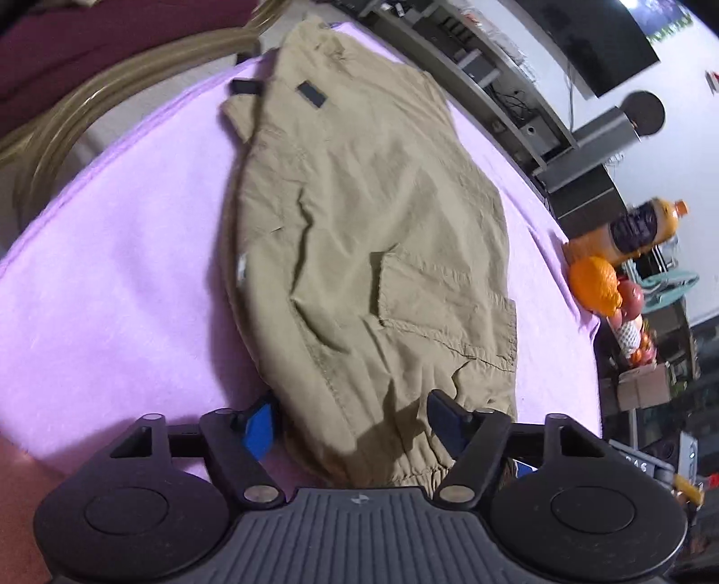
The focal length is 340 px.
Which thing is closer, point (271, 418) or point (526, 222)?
point (271, 418)

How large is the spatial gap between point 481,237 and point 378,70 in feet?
0.769

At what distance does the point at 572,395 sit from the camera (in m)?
0.372

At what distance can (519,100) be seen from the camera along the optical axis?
5.890 ft

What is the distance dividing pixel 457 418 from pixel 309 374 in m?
0.059

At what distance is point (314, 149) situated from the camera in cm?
18.9

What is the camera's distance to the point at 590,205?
6.140 ft

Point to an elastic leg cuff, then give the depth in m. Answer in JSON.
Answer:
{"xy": [417, 476], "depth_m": 0.147}

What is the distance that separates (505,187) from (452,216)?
11.17 inches

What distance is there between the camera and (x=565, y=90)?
1607mm

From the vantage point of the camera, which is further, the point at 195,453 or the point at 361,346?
the point at 361,346

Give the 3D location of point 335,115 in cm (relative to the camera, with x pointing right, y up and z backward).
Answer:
(-2.0, 15.4, -22.1)

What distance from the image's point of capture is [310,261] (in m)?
0.156

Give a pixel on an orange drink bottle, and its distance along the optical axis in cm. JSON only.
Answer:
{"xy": [629, 229], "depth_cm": 44.4}

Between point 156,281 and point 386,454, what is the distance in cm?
13.0

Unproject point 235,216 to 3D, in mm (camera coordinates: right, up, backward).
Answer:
(-62, 50, -152)

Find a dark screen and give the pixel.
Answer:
(597, 40)

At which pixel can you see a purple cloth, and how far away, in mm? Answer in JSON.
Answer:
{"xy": [113, 292], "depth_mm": 114}

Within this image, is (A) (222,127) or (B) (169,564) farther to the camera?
(A) (222,127)

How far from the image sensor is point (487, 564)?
0.042 metres

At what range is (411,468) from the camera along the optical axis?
14.7 cm
